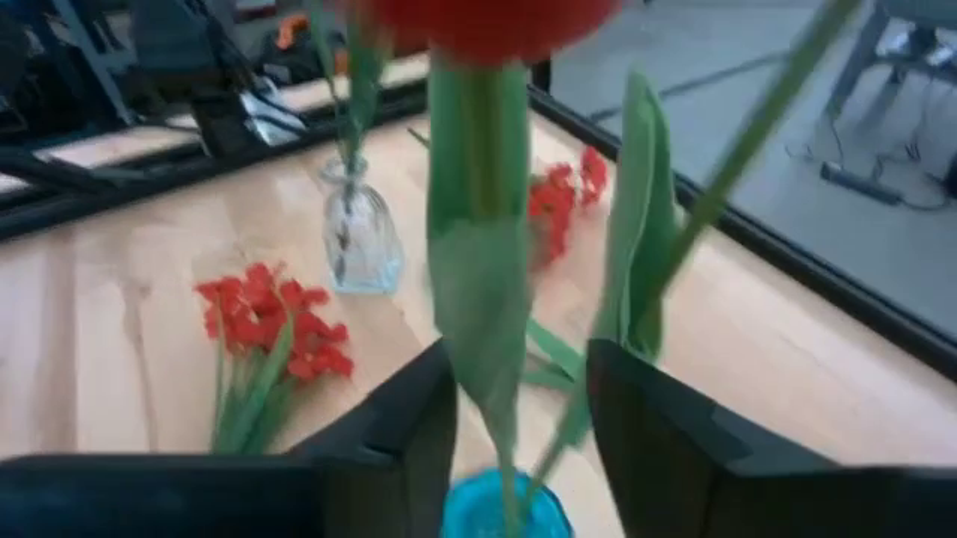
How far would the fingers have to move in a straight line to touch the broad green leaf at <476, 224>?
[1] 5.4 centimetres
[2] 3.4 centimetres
[2] 3.4 centimetres
